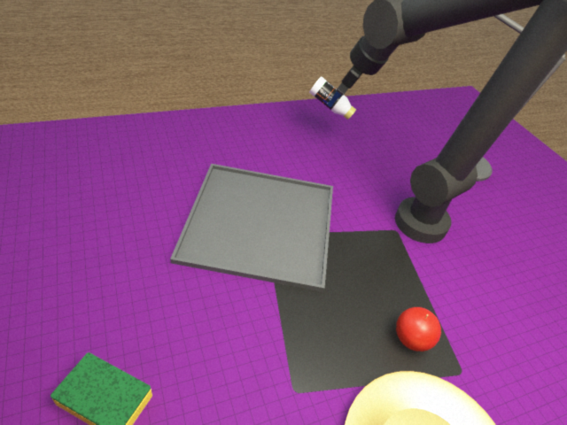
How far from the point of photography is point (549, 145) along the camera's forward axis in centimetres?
246.5

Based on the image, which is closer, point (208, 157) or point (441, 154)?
point (441, 154)

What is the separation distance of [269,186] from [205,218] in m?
0.17

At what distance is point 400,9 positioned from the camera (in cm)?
73.9

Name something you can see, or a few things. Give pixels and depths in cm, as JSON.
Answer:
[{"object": "bottle", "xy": [328, 94], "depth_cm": 96.4}, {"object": "sponge", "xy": [102, 393], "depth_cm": 55.6}, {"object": "tray", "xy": [259, 227], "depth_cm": 83.7}]

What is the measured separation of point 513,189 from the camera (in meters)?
1.04

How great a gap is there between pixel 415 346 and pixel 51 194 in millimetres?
727

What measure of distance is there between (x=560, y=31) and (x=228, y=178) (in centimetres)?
63.2

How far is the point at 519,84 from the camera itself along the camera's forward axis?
616mm

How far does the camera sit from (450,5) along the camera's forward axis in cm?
66.0

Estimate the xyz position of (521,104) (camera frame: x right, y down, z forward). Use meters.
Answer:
(0.360, -0.164, 0.644)

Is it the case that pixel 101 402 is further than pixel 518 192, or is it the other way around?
pixel 518 192

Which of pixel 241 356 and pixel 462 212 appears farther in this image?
pixel 462 212

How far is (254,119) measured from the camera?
1.11m

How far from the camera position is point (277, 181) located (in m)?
0.94

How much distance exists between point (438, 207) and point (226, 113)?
0.59 metres

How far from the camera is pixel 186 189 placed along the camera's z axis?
89.5 cm

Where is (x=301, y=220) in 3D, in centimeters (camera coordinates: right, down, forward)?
(3.7, 1.7, 86.5)
